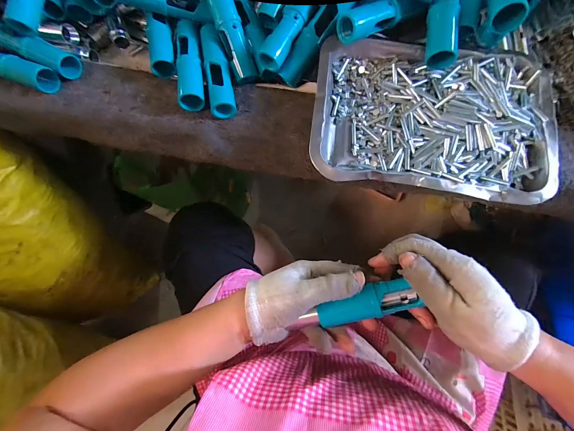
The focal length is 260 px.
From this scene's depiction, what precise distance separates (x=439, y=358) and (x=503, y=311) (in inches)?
9.89

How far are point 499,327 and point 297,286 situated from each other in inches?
5.89

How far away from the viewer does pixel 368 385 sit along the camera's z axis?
24.6 cm

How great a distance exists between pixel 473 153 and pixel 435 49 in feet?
0.39

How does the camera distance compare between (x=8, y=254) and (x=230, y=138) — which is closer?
(x=230, y=138)

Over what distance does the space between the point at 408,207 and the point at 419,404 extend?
0.78 m

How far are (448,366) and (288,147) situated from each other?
38.3 cm

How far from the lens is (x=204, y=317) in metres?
0.25

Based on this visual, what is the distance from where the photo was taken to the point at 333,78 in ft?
1.04

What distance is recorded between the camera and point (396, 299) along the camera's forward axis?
0.24 metres

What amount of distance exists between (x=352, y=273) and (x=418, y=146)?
16.4 cm

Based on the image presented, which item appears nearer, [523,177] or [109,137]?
[523,177]

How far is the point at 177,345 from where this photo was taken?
0.790 feet

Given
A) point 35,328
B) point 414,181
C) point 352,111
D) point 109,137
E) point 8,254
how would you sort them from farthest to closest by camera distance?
point 35,328 → point 8,254 → point 109,137 → point 352,111 → point 414,181

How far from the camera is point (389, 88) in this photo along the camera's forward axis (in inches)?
12.18

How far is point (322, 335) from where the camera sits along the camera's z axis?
0.818 ft

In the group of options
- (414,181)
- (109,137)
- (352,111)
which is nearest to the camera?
(414,181)

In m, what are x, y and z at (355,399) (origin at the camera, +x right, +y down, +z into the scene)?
(0.057, 0.154, 0.220)

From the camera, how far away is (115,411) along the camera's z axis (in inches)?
9.00

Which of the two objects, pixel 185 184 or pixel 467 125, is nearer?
pixel 467 125

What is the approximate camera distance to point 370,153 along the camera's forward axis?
0.976 ft

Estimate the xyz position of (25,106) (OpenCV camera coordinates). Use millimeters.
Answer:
(-342, -142, 342)

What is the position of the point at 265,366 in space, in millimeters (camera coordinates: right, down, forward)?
(-21, 144, 251)
